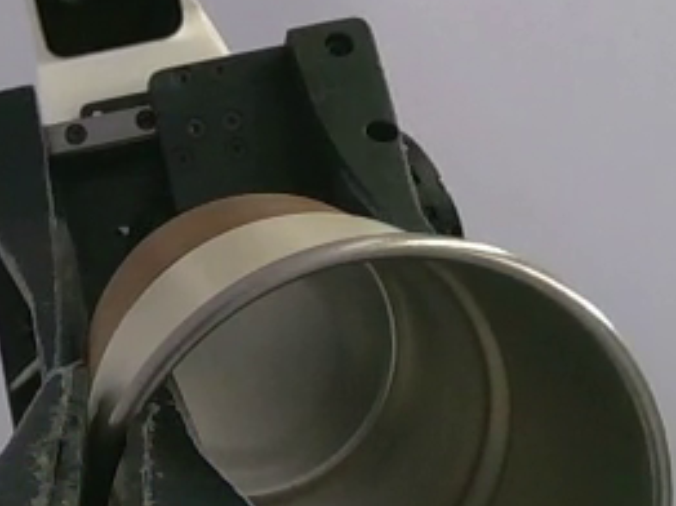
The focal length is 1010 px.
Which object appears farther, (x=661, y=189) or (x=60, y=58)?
(x=661, y=189)

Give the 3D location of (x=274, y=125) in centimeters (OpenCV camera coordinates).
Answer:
(-1.6, -3.2, 25.5)

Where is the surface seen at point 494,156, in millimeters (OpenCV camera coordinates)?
(131, -84, 895)

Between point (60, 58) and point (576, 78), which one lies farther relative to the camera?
point (576, 78)

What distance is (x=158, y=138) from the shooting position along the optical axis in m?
0.252

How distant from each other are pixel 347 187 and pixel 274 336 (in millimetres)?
56

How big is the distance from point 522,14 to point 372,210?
70.5 cm

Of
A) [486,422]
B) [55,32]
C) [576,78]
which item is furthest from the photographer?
[576,78]

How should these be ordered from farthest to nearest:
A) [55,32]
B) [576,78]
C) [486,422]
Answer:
[576,78]
[55,32]
[486,422]

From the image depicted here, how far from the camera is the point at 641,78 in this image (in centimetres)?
89.7

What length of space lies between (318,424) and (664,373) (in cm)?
80.1

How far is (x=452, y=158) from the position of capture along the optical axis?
89.1 centimetres

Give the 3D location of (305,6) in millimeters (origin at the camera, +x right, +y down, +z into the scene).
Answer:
(-29, -213, 867)

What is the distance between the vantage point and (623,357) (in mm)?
138

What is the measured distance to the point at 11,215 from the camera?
0.226 meters

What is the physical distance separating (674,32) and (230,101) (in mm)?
723

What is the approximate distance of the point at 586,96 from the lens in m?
0.895

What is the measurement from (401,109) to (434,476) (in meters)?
0.729

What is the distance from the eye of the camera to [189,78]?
0.259 m

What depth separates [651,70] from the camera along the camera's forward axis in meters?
0.896

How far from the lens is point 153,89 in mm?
257

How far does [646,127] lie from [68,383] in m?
0.835
